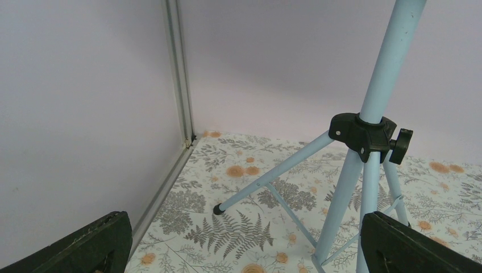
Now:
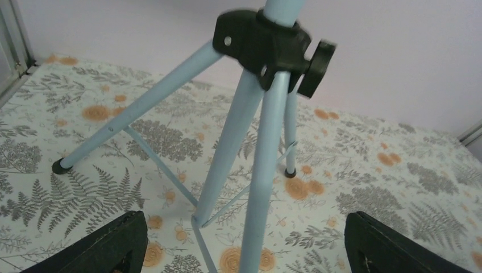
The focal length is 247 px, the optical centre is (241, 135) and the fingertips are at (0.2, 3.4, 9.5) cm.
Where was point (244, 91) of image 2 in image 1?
[350, 161]
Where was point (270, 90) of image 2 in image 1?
[367, 162]
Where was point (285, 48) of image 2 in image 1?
[375, 137]
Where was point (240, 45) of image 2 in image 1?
[346, 135]
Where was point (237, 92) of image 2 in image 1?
[346, 162]
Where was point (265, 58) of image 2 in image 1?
[362, 144]
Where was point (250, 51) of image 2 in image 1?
[353, 138]
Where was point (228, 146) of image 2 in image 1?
[340, 200]
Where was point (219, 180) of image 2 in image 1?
[332, 228]
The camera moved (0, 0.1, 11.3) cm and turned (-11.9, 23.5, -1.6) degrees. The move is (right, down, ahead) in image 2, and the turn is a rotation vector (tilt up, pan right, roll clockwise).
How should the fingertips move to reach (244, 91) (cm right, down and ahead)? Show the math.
In image 1: (350, 161)
Lens distortion: small
Without the rotation = (350, 161) rotated by (11.9, -23.5, 1.6) degrees = (242, 110)
Parallax in y = 110 − 91 = 19 px
Pixels from centre = 110 − 135 = -25 px
Depth = (focal length × move down − pixels from centre × move ahead) / parallax = (247 × 0.1 − (-25) × 11.3) / 19 = (24.7 − (-282.5)) / 19 = 307.2 / 19 = 16.2 cm
Right of the camera = (x − centre x) × depth / focal length = (244 − 241) × 16.2 / 247 = 0.2 cm
Down from the camera = (y − centre y) × depth / focal length = (91 − 135) × 16.2 / 247 = -2.9 cm
Offset = (right, down, depth) − fingertips = (0.2, -2.9, 16.2) − (0.2, 3.4, 9.5) = (0.0, -6.3, 6.7) cm
Between the fingers? no
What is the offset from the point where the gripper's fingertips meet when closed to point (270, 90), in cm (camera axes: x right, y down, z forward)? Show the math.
In image 1: (367, 162)
Lens distortion: small
Without the rotation = (367, 162) rotated by (11.9, -23.5, 1.6) degrees = (256, 111)
Parallax in y = 111 − 90 = 21 px
Pixels from centre = 111 − 135 = -24 px
Depth = (focal length × move down − pixels from centre × move ahead) / parallax = (247 × 0.1 − (-24) × 11.3) / 21 = (24.7 − (-271.2)) / 21 = 295.9 / 21 = 14.1 cm
Right of the camera = (x − centre x) × depth / focal length = (270 − 241) × 14.1 / 247 = 1.7 cm
Down from the camera = (y − centre y) × depth / focal length = (90 − 135) × 14.1 / 247 = -2.6 cm
Offset = (right, down, depth) − fingertips = (1.7, -2.6, 14.1) − (0.2, 3.4, 9.5) = (1.5, -6.0, 4.6) cm
Between the fingers? no
